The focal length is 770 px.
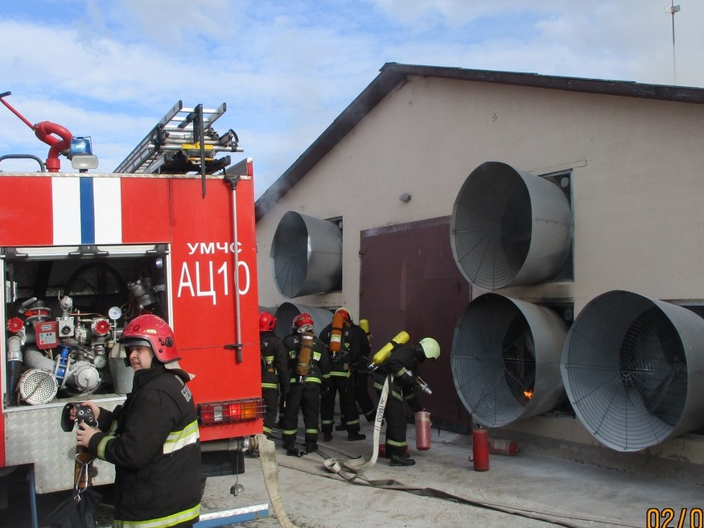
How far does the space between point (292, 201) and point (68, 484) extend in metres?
10.1

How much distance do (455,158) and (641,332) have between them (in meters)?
3.84

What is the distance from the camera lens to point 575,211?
27.8ft

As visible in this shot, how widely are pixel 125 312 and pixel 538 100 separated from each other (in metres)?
5.41

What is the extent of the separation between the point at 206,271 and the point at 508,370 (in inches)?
177

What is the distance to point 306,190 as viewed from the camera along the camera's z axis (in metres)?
14.1

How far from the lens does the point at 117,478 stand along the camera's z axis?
3.58m

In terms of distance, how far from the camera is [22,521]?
6.32 metres

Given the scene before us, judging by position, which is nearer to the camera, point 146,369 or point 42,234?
point 146,369

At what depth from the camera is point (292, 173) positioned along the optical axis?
14254 mm

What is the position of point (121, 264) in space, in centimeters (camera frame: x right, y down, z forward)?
(-194, 0, 652)

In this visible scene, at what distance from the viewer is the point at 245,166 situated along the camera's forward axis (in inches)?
223

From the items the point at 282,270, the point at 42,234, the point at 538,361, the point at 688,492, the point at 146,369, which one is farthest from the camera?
the point at 282,270

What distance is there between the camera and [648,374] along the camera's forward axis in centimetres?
729

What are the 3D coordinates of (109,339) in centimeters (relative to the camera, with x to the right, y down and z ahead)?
(-186, 58, 594)

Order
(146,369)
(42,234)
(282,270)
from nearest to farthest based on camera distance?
(146,369) → (42,234) → (282,270)

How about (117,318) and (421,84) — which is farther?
(421,84)

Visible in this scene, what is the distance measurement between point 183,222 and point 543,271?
4.38m

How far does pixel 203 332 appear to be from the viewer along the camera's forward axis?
5.53 m

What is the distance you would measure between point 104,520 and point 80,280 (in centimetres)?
196

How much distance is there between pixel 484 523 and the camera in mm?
6115

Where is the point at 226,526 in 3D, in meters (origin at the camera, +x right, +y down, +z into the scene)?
(-1.00, 2.09, 6.14)

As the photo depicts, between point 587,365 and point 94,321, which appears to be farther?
point 587,365
